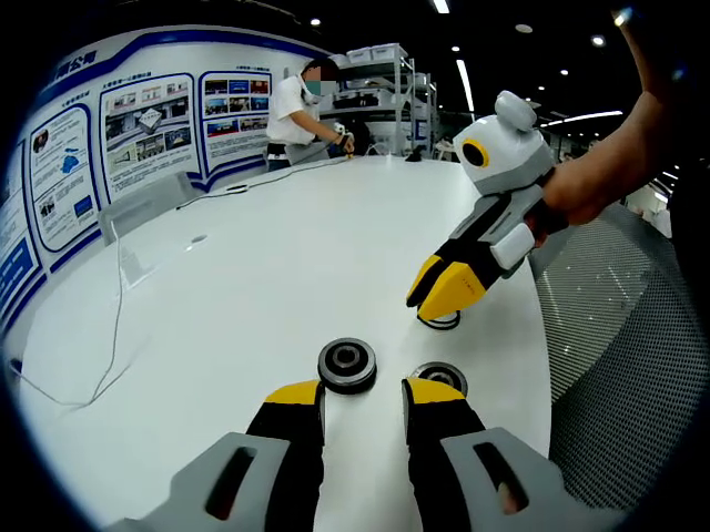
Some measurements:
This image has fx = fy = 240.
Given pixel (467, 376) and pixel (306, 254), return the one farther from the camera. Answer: Pixel (306, 254)
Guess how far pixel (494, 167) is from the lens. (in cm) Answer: About 15.2cm
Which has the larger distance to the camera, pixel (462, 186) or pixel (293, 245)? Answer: Pixel (462, 186)
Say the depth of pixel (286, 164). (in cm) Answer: About 142.5cm
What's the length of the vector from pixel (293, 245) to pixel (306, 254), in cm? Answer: About 4.4cm
